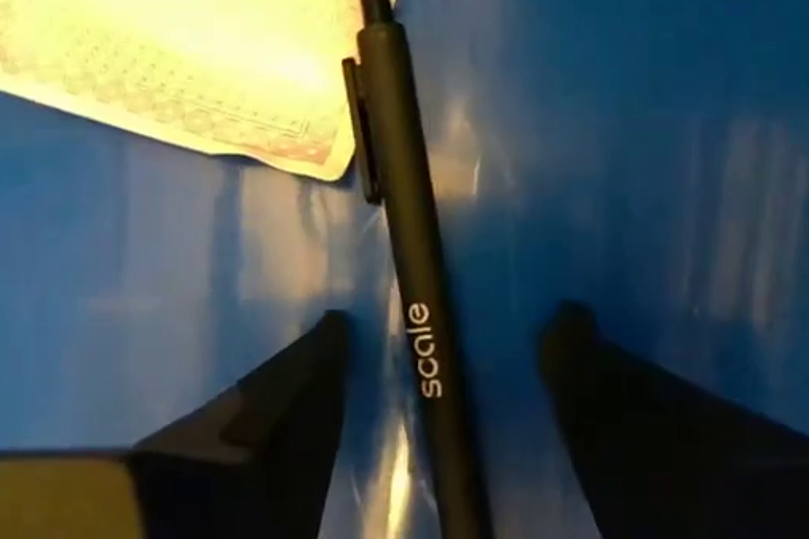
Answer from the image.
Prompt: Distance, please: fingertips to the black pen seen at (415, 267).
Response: 1.8 centimeters

